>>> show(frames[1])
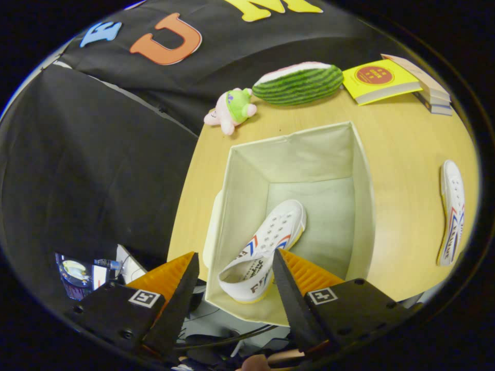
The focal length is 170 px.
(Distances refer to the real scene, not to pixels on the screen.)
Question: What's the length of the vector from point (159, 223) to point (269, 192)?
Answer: Just about 78.8 cm.

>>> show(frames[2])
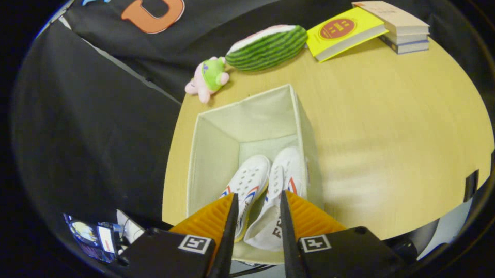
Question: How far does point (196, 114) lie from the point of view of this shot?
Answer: It's roughly 66.1 cm from the lens.

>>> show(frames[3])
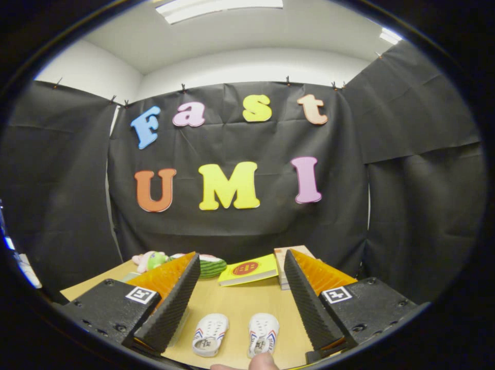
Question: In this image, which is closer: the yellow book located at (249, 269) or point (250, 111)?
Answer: It looks like the yellow book located at (249, 269) is nearer.

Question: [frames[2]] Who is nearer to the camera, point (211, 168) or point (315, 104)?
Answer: Point (211, 168) is nearer.

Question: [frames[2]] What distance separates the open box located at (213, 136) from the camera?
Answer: About 36.1 cm from the camera.

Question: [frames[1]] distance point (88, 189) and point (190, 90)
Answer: Looks like 78.2 cm.

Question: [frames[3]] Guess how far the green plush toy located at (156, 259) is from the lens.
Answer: It's roughly 70.2 cm from the lens.

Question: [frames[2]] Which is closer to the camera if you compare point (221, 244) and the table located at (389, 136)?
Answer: Point (221, 244).

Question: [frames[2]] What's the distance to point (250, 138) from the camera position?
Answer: Looks like 42.7 cm.

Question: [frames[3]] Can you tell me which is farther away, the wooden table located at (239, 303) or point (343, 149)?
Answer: Point (343, 149), I'd say.

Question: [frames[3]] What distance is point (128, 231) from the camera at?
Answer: About 98.1 cm from the camera.

